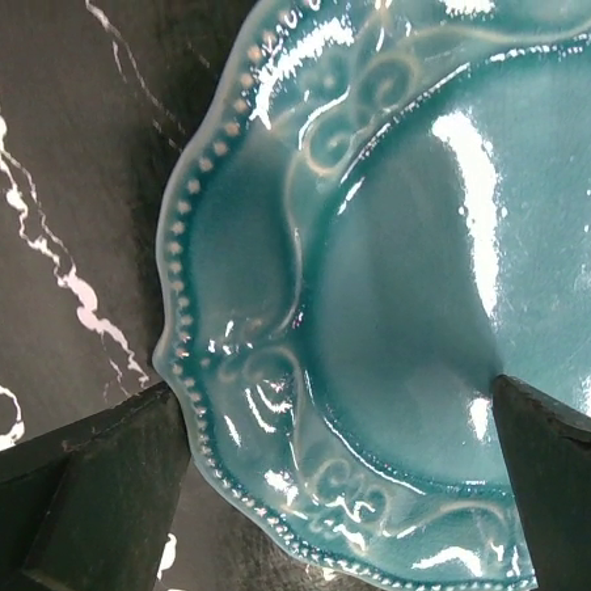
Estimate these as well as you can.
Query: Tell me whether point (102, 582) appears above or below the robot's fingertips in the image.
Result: below
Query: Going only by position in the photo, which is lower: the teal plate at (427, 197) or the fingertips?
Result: the fingertips
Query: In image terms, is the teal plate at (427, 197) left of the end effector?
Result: no
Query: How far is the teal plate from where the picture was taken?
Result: 5 in
